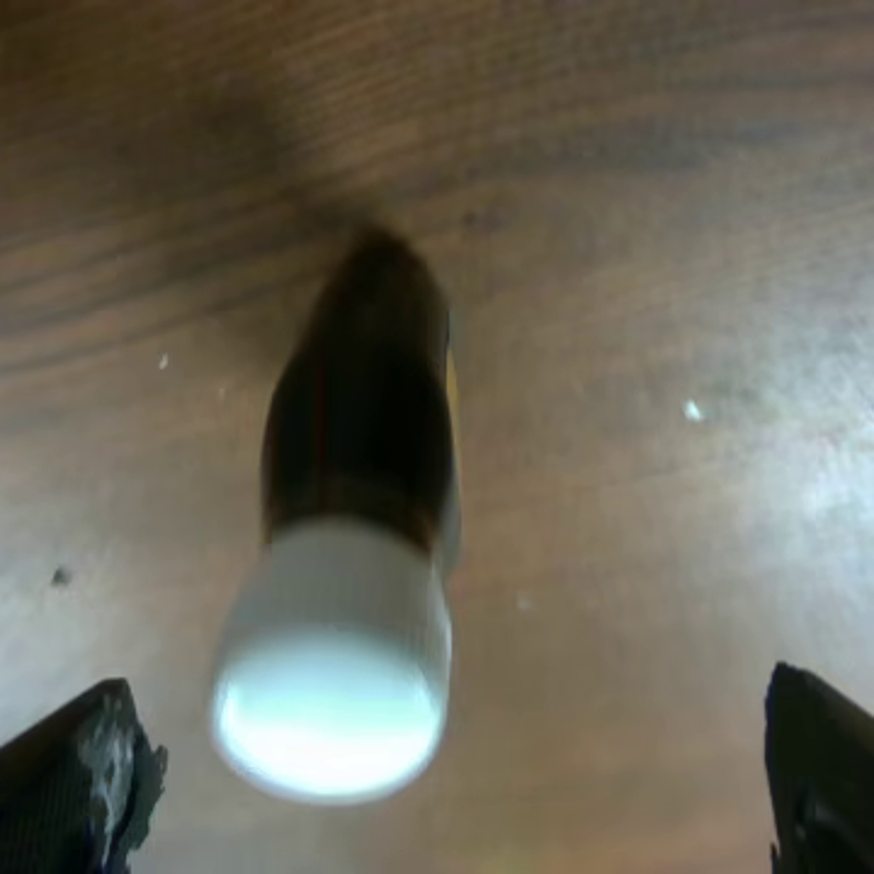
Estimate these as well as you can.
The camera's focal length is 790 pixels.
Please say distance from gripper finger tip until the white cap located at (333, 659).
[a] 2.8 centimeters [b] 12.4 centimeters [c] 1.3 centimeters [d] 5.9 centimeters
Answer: c
